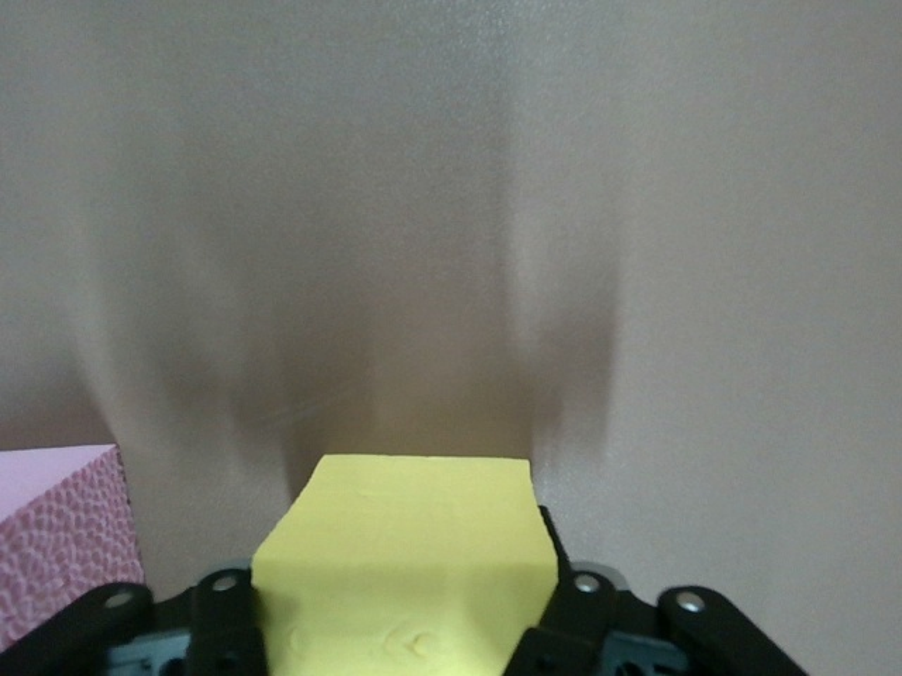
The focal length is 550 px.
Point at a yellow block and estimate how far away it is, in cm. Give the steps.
Position in the image: (405, 566)
Opposite edges: (252, 565), (555, 565)
Span in the image = 555 - 252 = 303 px
Actual span: about 6.3 cm
Distance = focal length * actual span / span in the image = 550 * 6.3 / 303 = 11.4 cm
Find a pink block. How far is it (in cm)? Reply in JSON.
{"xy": [66, 527], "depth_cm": 14.0}
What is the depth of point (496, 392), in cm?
15.8
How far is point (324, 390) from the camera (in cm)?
15.7
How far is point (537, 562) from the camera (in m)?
0.116
